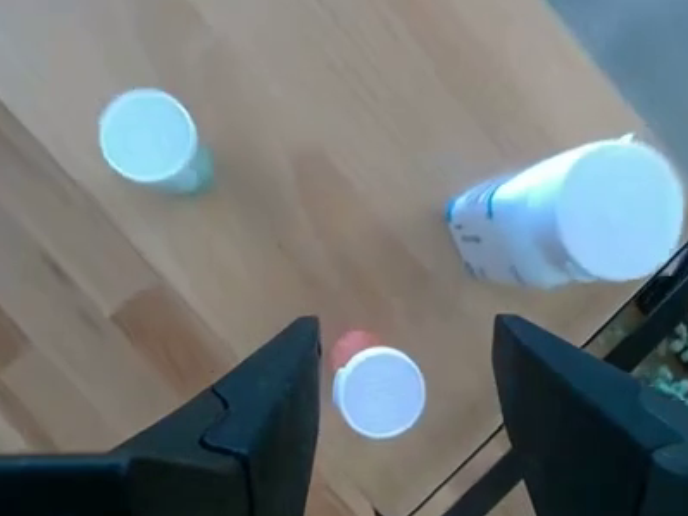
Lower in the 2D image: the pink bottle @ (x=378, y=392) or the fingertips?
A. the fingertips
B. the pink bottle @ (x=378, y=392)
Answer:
B
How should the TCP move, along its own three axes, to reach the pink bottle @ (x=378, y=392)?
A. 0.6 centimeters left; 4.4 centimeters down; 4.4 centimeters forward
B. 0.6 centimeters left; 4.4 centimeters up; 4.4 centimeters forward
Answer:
A
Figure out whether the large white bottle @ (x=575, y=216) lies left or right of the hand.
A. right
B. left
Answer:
A
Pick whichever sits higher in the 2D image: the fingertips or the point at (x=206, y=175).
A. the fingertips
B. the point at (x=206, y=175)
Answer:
B
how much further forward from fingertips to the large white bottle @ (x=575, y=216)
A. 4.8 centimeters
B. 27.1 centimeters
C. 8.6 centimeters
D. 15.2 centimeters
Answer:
A
